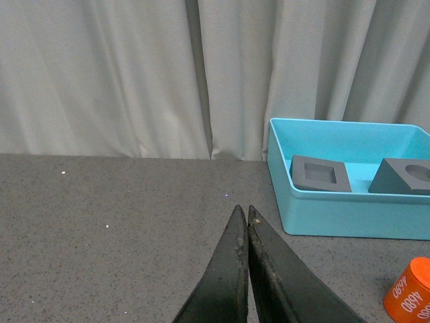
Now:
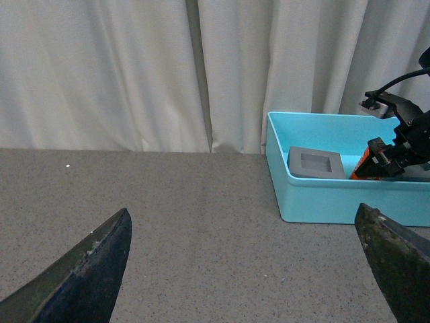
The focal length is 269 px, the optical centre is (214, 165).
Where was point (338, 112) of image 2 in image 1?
[343, 118]
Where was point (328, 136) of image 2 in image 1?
[332, 143]
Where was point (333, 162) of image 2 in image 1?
[338, 173]
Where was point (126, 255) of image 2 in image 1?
on the gripper
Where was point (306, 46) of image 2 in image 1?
[310, 51]
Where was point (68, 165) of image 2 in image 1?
[63, 172]
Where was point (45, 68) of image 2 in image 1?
[40, 72]
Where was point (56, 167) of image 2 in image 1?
[51, 174]
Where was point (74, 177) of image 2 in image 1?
[69, 184]
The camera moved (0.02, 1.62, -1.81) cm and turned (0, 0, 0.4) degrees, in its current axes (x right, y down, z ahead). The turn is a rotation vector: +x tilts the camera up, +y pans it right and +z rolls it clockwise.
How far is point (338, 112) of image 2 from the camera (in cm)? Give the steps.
In image 1: (343, 118)
Lens distortion: small
With the camera's turn undone = (343, 118) rotated by (0, 0, -0.4) degrees = (343, 117)
Parallax in x = 343 - 338 = 5 px, too small to triangulate
Depth ≈ 62.1 cm
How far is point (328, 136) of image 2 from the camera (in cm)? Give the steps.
In image 1: (332, 143)
Lens distortion: small
With the camera's turn undone = (332, 143) rotated by (0, 0, -0.4) degrees = (332, 142)
Parallax in y = 142 - 136 = 6 px, too small to triangulate
Depth ≈ 62.6 cm
